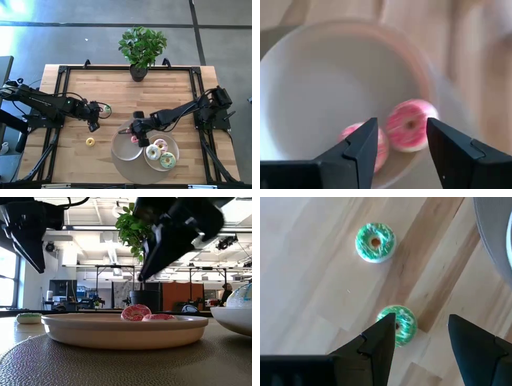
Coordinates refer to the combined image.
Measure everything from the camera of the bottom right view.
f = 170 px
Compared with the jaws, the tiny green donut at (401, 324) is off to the left.
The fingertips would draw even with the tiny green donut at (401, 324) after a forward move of 87mm.
